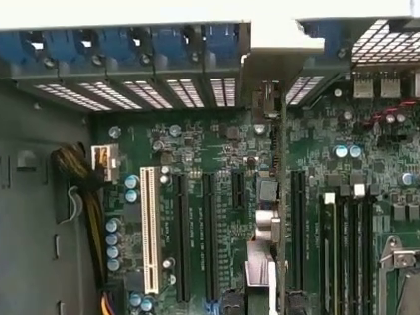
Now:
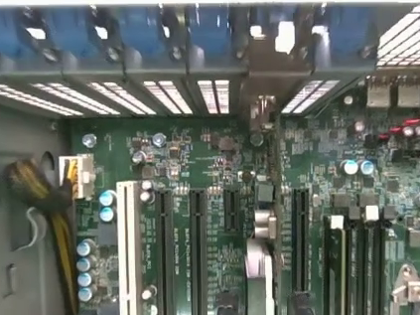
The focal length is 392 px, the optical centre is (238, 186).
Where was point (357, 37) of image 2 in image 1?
[334, 41]
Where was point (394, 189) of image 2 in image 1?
[380, 170]
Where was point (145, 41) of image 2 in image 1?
[171, 48]
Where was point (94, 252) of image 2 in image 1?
[120, 229]
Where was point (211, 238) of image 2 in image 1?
[221, 216]
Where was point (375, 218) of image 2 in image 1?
[363, 193]
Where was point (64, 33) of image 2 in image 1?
[109, 43]
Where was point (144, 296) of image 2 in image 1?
[164, 266]
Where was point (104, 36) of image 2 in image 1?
[138, 44]
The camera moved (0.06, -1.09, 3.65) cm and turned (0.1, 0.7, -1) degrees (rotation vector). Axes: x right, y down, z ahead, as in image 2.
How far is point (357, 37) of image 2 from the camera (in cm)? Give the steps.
Same point in image 1: (334, 41)
Lens distortion: small
With the camera's turn undone = (334, 41) rotated by (-0.1, -0.7, 1) degrees = (331, 44)
Shift in x = 331 − 357 = -26 px
Pixels from centre = 331 − 238 = 93 px
Depth = (focal length × move right − pixels from centre × move ahead) ÷ shift = (392 × 0.06 − 93 × 3.65) ÷ (-26) = (23.52 − 339.45) ÷ (-26) = -315.93 ÷ (-26) = 12.2 cm
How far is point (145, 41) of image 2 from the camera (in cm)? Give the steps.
Same point in image 1: (171, 48)
Lens distortion: small
With the camera's turn undone = (171, 48) rotated by (-0.1, -0.7, 1) degrees = (169, 47)
Shift in x = 169 − 145 = 24 px
Pixels from centre = 169 − 238 = -69 px
Depth = (focal length × move right − pixels from centre × move ahead) ÷ shift = (392 × 0.06 − (-69) × 3.65) ÷ 24 = (23.52 − (-251.85)) ÷ 24 = 275.37 ÷ 24 = 11.5 cm
